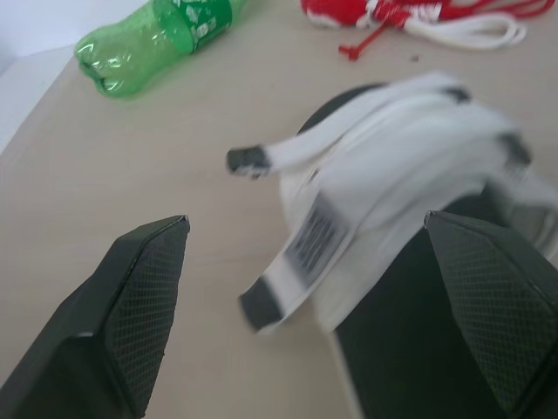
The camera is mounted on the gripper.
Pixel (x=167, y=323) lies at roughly 8 centimetres from the camera.
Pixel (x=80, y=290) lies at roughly 6 centimetres from the camera.
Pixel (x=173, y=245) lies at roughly 9 centimetres from the camera.
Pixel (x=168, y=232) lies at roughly 9 centimetres from the camera.
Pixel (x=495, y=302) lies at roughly 7 centimetres from the camera.
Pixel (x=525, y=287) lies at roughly 6 centimetres from the camera.
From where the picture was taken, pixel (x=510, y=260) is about 7 centimetres away.
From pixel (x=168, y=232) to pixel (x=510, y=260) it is 8 centimetres.
